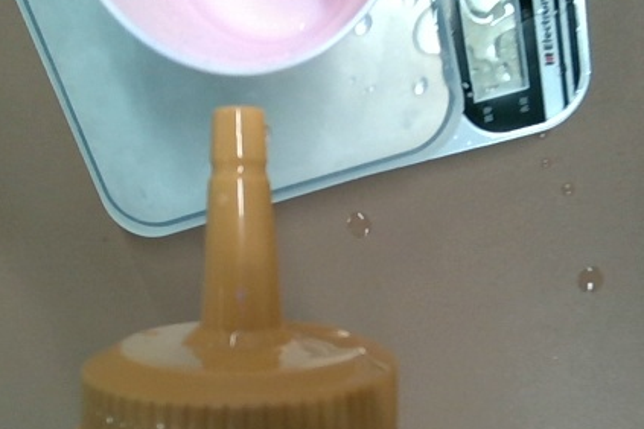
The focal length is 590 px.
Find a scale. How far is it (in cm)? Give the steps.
Pixel: (466, 58)
Endpoints: (52, 82), (586, 82)
Span in the image = 586 − 52 = 534 px
Actual span ≈ 20.4 cm
Depth = focal length × actual span ÷ span in the image = 590 × 20.4 ÷ 534 = 22.5 cm
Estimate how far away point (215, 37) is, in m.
0.17
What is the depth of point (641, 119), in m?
0.25
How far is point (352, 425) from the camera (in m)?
0.34
